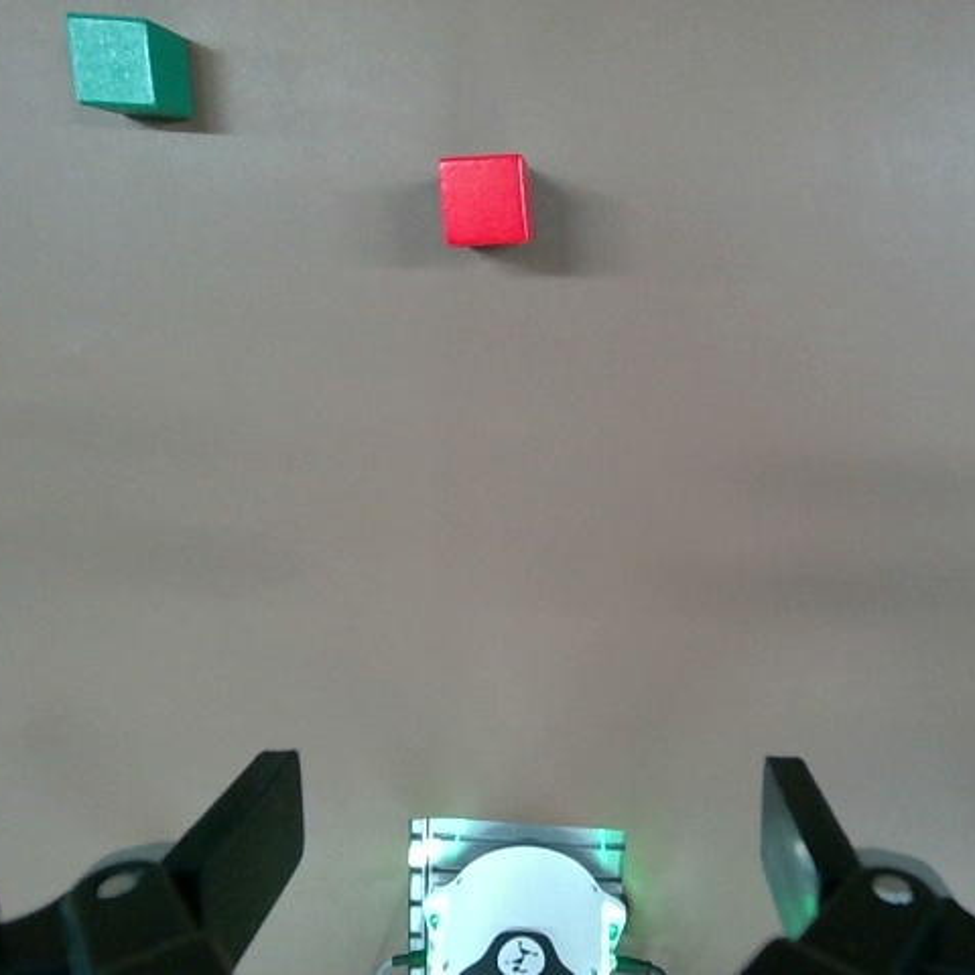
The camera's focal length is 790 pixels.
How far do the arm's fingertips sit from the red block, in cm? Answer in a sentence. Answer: The red block is located 40.3 centimetres from the end effector's fingertips.
